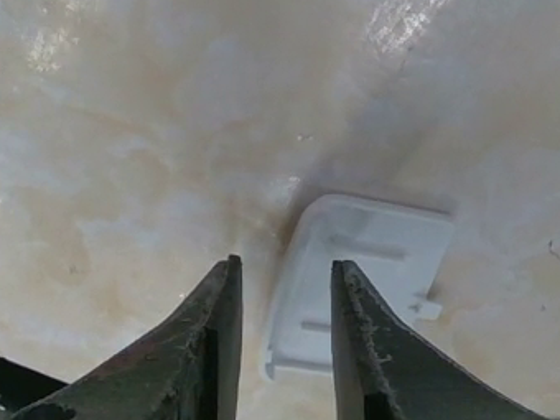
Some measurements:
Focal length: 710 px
(1) How far back from the lens is the surface at column 457, row 310?
Solution: 16.9 cm or so.
(2) Based on this photo, what's the distance between the surface at column 363, row 172 and the surface at column 182, row 40?
Solution: Close to 4.6 cm.
(3) farther from camera: the surface at column 182, row 40 than the surface at column 358, row 348? True or false?
Solution: True.
